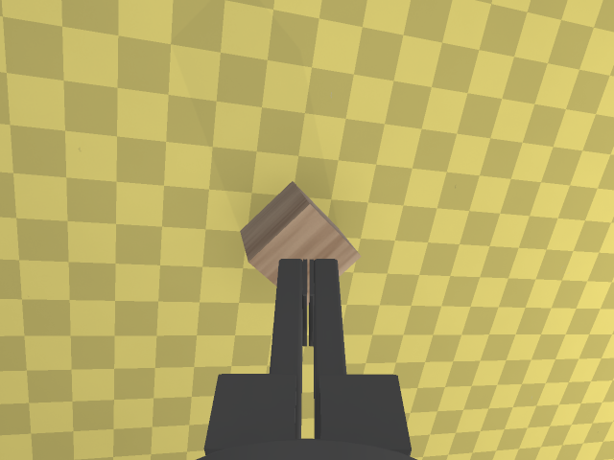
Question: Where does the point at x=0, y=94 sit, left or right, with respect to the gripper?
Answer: left

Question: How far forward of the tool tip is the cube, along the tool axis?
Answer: 6.5cm

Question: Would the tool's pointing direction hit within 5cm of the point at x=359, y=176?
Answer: yep

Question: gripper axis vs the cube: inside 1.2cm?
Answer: nope

